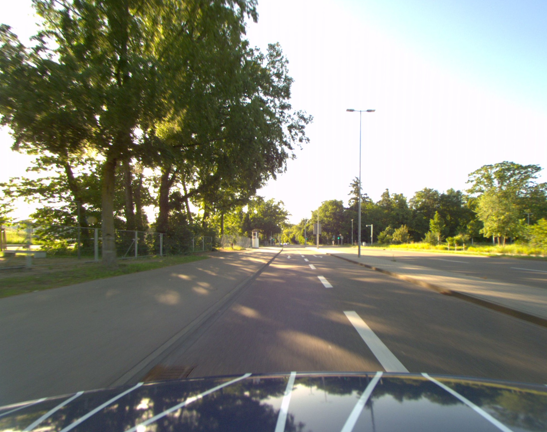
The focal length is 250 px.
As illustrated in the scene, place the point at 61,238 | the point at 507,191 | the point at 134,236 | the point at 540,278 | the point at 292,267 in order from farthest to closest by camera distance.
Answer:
the point at 507,191, the point at 61,238, the point at 134,236, the point at 292,267, the point at 540,278

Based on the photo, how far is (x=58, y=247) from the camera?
22.4 metres

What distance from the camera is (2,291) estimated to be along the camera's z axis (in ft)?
24.6

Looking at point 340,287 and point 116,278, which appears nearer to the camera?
point 340,287

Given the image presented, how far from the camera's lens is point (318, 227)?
5151 cm

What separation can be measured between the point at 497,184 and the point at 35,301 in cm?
9690

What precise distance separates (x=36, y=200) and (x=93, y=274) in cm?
1894

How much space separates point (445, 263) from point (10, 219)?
33.1 metres

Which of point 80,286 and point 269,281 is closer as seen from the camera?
point 80,286

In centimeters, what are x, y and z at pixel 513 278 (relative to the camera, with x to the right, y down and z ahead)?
(897, 232, 860)

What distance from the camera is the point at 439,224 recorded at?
130 ft

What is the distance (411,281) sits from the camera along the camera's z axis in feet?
28.0

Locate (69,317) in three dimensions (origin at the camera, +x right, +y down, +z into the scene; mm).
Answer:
(-4181, 2122, 5424)

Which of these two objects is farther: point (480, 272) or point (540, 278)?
point (480, 272)

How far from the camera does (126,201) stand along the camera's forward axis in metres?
22.3

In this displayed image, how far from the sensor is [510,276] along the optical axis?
912cm

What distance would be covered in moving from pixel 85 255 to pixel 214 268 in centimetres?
1338

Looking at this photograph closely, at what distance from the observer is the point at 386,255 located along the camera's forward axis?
2294 centimetres

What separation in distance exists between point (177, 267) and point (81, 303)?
8287mm

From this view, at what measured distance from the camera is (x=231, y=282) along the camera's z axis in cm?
1009

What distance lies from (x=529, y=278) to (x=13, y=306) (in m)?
15.6

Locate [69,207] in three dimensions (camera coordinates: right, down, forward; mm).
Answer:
(-15600, -471, 21235)

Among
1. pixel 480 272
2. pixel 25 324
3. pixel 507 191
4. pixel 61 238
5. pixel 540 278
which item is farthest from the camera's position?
pixel 507 191
